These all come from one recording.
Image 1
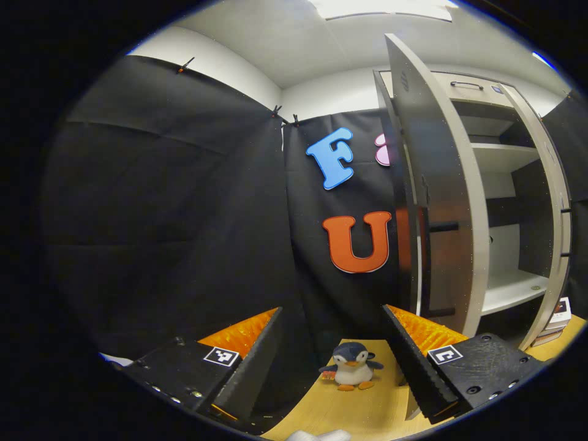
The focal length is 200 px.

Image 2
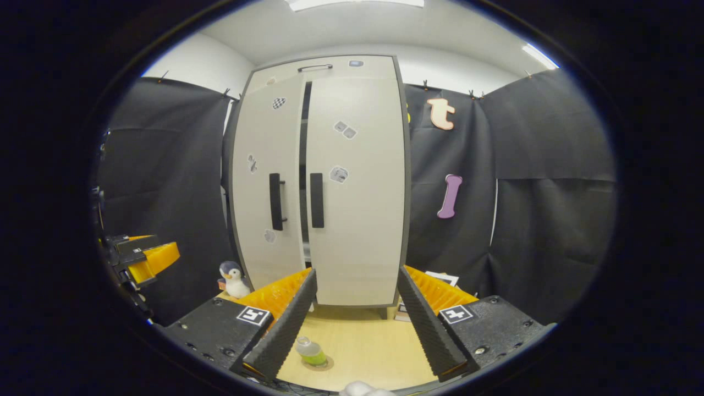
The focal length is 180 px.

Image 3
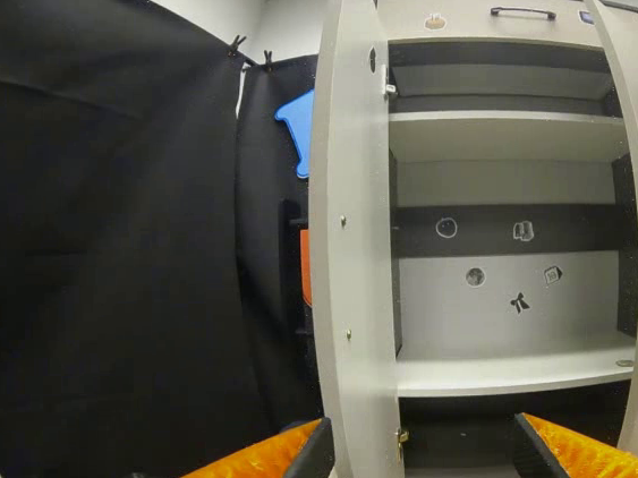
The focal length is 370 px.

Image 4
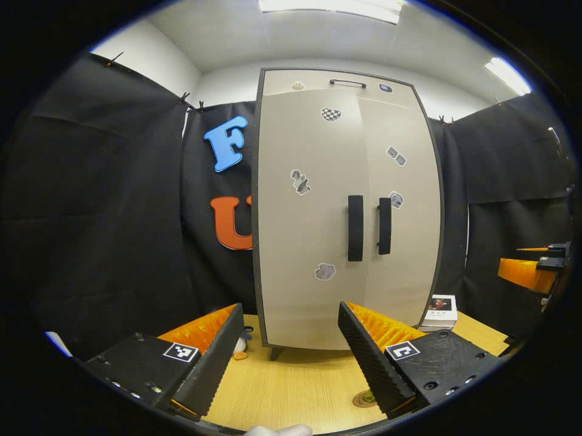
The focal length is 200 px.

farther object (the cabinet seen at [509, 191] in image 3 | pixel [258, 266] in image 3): pixel [258, 266] in image 3
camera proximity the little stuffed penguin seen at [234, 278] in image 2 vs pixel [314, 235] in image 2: pixel [314, 235] in image 2
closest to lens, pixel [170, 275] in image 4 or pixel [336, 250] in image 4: pixel [336, 250] in image 4
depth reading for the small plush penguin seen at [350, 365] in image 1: 45cm
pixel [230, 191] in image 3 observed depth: 116cm
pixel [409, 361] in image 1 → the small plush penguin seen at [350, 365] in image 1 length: 61cm
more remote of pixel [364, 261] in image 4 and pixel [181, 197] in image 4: pixel [181, 197] in image 4
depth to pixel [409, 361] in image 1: 6cm
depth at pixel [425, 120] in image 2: 94cm
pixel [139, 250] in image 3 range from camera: 87cm
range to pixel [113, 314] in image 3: 78cm
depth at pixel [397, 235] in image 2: 45cm
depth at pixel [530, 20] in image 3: 42cm
